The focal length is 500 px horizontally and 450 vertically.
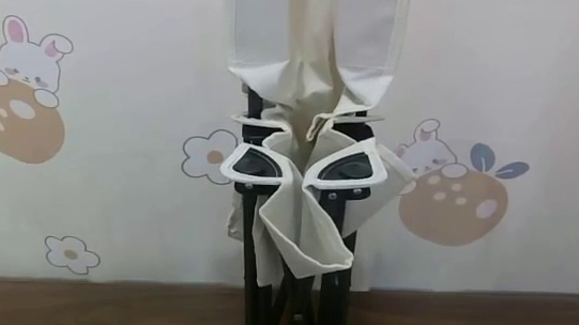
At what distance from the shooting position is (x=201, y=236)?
2.300 ft

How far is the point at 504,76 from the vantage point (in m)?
0.613

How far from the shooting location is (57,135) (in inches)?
23.17

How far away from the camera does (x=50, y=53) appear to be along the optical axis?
52.6cm

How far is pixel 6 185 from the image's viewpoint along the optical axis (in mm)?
641

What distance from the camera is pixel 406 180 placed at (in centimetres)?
46.7

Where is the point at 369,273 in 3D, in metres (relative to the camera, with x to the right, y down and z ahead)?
(0.114, 0.178, 0.739)

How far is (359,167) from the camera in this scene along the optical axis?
1.365 feet

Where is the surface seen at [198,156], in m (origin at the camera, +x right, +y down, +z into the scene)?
(-0.116, -0.009, 0.626)

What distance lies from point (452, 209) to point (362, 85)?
326 mm

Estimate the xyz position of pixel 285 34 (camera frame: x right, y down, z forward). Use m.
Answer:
(-0.004, -0.119, 0.426)

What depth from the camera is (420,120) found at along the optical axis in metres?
0.625

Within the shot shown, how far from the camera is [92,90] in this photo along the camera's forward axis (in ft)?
1.828
